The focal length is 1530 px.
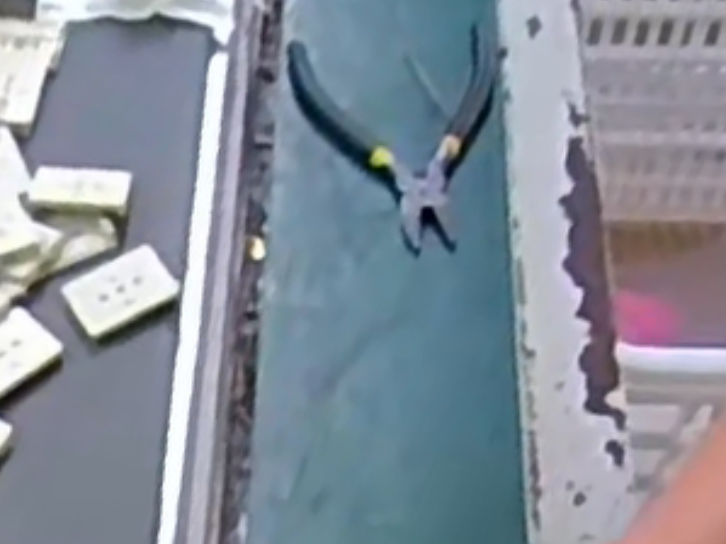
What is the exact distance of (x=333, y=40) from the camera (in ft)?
2.263

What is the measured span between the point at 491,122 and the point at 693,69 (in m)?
0.477

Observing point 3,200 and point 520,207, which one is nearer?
point 3,200

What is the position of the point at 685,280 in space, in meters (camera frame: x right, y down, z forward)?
(0.251, 0.007, 1.204)

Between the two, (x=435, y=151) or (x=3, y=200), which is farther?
(x=435, y=151)

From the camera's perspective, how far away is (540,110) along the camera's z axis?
2.240 feet

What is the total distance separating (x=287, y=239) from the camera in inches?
24.62

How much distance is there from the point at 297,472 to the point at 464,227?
0.140 metres

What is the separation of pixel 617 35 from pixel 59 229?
2.003 ft

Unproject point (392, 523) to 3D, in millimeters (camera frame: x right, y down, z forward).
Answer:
(10, 90, 544)

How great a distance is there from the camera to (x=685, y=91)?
44.18 inches

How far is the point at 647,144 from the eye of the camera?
1150 mm

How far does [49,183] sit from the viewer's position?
22.87 inches

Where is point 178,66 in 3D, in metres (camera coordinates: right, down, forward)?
(-0.079, -0.087, 0.650)

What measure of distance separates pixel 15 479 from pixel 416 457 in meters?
0.147

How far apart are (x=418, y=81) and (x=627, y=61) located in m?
0.446

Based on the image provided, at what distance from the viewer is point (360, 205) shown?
64.2cm

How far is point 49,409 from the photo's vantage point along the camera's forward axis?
1.749 ft

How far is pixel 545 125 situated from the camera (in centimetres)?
67.8
